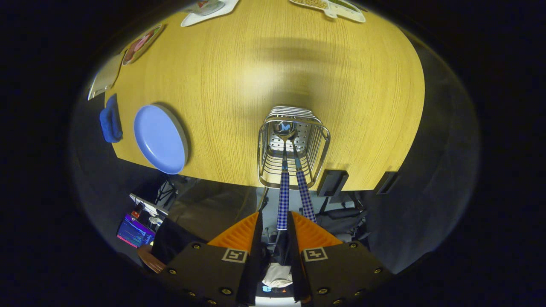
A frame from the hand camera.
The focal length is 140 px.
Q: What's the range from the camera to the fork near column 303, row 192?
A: From where the picture was taken, the fork near column 303, row 192 is about 6.8 inches away.
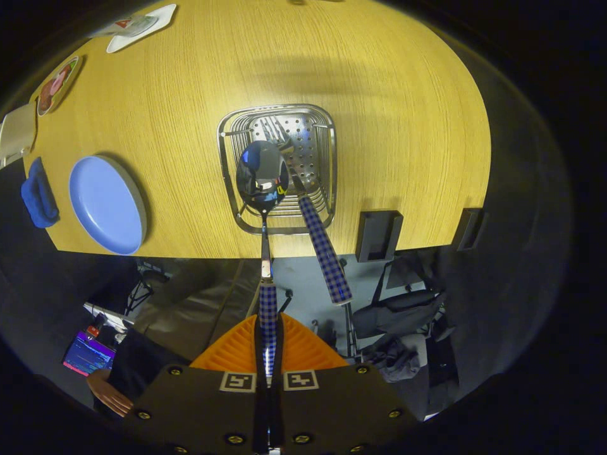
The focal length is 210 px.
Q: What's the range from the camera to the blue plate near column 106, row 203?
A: From where the picture was taken, the blue plate near column 106, row 203 is about 9.5 inches away.
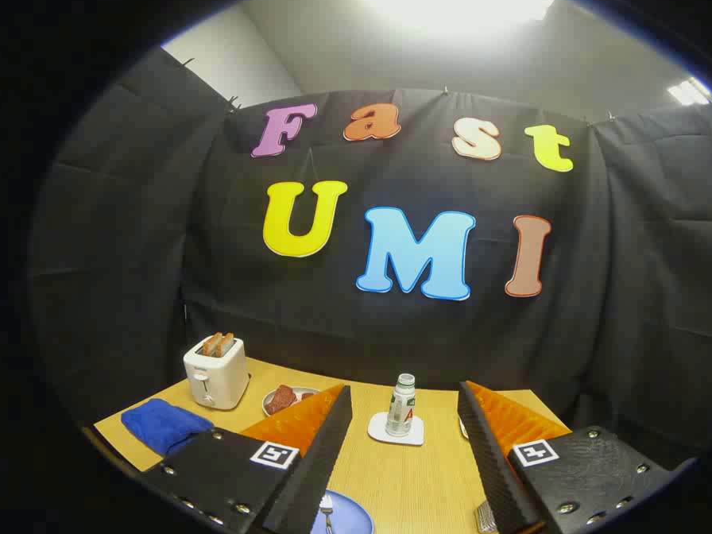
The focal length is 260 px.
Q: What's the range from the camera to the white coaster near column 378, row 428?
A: From where the picture was taken, the white coaster near column 378, row 428 is about 20.9 inches away.
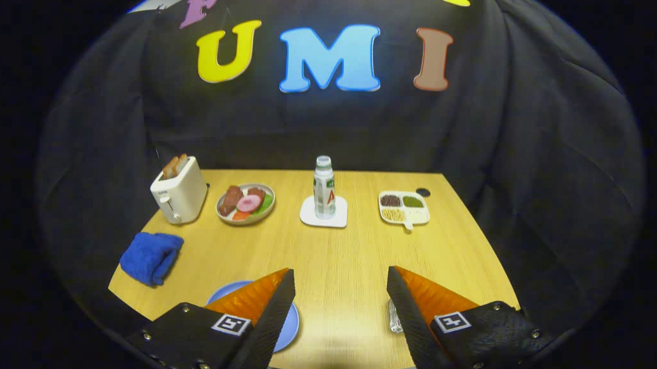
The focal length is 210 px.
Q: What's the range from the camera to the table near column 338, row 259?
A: From where the picture was taken, the table near column 338, row 259 is about 18.7 inches away.
